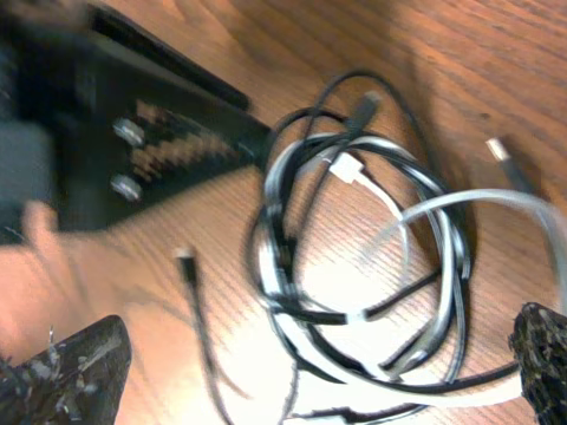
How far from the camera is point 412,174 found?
208 millimetres

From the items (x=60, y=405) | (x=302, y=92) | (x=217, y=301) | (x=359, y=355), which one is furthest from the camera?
(x=217, y=301)

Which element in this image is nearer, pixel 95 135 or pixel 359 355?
pixel 95 135

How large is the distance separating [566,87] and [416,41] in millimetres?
82

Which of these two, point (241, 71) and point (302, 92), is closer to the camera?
point (302, 92)

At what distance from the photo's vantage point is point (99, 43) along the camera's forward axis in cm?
12.0

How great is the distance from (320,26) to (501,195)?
5.98 inches

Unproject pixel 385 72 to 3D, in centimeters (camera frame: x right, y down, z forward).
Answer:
(6.1, -8.3, 22.3)

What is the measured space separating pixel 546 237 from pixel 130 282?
288 millimetres

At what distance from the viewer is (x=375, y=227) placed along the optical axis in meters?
0.221

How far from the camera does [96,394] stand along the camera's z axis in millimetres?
84

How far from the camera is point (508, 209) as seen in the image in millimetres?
188

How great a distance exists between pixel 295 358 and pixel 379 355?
0.054 m

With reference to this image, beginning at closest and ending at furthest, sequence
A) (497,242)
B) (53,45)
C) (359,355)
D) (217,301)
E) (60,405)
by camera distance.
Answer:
1. (60,405)
2. (53,45)
3. (497,242)
4. (359,355)
5. (217,301)

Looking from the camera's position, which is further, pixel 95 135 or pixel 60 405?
pixel 95 135

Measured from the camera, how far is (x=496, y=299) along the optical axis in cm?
18.9

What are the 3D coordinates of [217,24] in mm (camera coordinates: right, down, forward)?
(-48, -139, 285)

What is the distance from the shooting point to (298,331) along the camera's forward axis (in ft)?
0.785

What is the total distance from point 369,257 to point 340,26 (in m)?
0.145

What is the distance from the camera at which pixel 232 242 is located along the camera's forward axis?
0.883 feet

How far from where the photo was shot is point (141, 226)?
312 mm

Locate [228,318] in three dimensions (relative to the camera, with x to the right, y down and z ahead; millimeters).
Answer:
(-37, 73, 267)

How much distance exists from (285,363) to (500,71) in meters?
0.211
